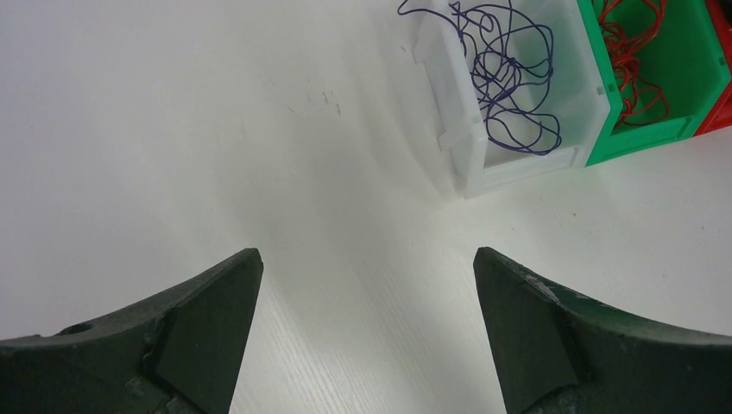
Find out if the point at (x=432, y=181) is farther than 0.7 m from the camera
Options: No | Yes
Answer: No
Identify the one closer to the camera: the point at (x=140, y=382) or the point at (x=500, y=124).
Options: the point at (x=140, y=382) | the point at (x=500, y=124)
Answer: the point at (x=140, y=382)
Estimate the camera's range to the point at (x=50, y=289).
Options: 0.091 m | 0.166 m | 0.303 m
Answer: 0.303 m
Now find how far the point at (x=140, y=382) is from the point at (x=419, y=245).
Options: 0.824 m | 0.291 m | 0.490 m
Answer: 0.291 m
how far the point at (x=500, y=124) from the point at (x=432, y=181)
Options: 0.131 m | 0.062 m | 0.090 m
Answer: 0.090 m
